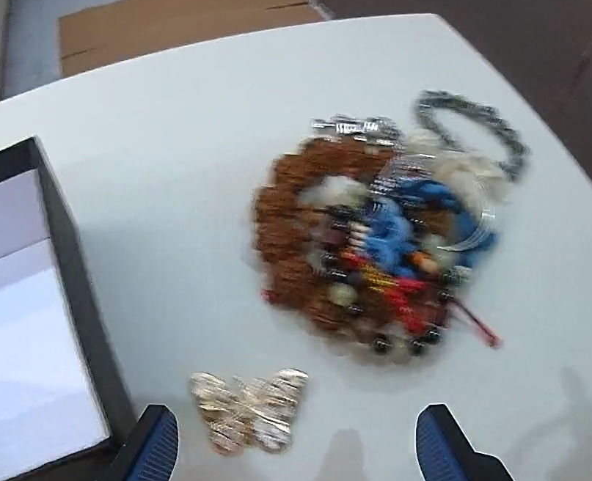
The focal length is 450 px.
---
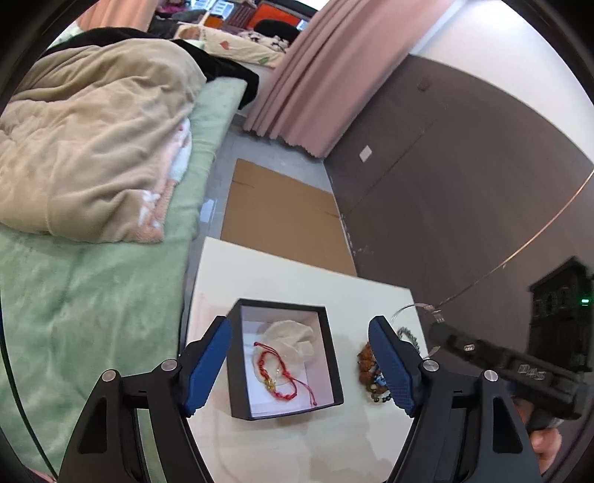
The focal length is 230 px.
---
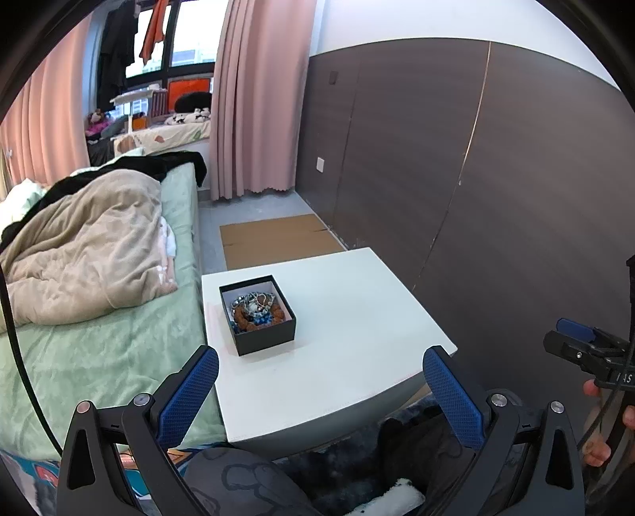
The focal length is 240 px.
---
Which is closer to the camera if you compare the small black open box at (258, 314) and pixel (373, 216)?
small black open box at (258, 314)

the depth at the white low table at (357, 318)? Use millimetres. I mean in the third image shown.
471

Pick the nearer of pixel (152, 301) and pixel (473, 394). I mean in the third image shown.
pixel (473, 394)

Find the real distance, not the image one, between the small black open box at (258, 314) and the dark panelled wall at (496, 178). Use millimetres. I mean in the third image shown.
738

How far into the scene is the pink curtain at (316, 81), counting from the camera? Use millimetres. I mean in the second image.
1142

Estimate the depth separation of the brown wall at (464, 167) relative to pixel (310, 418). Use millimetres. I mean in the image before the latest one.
459

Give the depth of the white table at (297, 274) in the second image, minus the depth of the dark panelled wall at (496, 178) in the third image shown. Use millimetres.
-197

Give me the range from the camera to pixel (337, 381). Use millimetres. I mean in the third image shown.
363

